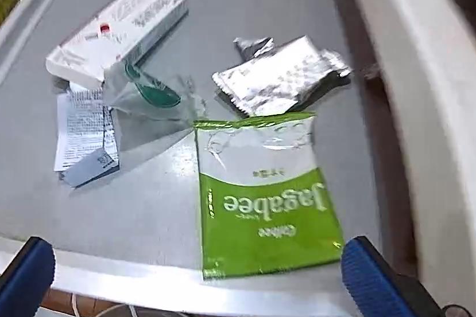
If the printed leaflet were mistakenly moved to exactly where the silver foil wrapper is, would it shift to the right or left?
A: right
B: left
A
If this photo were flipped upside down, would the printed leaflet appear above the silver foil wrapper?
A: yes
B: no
A
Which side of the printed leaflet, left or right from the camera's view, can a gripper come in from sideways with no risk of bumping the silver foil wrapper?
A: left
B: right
A
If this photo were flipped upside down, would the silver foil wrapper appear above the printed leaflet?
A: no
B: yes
A
